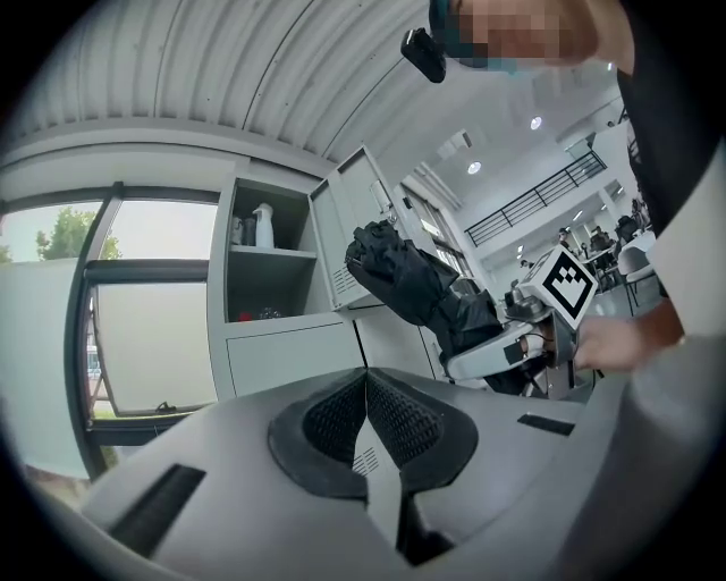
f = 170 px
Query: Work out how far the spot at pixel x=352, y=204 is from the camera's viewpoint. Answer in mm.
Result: 428
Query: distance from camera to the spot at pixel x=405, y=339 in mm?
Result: 554
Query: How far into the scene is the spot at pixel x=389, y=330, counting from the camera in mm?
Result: 518
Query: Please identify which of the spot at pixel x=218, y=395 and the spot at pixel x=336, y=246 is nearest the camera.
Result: spot at pixel x=218, y=395
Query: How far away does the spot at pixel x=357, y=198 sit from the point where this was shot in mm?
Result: 423
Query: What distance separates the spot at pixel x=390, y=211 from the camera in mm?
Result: 368
